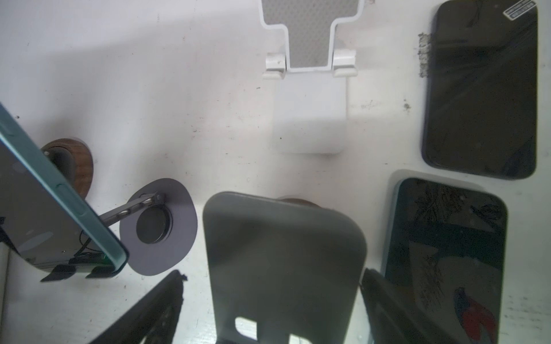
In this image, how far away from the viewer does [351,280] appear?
9.3 cm

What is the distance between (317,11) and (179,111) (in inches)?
6.53

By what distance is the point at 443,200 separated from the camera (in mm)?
145

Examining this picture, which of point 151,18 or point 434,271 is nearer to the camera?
point 434,271

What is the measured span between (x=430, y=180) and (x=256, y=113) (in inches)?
6.30

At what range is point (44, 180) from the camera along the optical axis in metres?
0.086

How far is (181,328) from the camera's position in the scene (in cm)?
16.8

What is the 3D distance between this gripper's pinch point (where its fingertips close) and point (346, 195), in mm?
99

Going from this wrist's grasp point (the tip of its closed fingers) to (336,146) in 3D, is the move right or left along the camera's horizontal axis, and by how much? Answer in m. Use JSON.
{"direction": "right", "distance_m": 0.056}

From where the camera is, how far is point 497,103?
0.154 m

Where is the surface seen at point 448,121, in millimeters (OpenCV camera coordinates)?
(144, -37, 159)

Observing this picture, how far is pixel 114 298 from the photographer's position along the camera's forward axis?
18.4 centimetres

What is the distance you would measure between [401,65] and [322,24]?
104 millimetres

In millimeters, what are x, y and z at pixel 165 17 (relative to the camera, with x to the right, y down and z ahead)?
(-141, -185, 251)

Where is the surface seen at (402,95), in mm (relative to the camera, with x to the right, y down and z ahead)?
(118, -64, 176)

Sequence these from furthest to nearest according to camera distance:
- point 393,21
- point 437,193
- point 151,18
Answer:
point 151,18 → point 393,21 → point 437,193

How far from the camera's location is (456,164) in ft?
0.500

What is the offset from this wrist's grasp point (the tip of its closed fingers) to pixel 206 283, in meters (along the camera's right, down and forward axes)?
(-0.060, 0.044, 0.077)

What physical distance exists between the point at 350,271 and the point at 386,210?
0.089m

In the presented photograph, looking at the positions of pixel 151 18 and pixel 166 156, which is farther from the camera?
pixel 151 18

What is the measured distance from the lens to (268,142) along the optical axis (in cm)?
19.0

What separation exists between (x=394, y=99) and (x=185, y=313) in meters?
0.258

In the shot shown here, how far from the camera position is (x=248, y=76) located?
21.0 centimetres

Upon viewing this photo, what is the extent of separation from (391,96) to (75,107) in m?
0.368

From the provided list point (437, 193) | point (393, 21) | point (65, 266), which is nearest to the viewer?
point (65, 266)

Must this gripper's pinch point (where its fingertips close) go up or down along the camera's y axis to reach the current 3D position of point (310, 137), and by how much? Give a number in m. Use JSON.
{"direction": "up", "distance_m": 0.079}

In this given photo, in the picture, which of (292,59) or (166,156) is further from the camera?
(166,156)
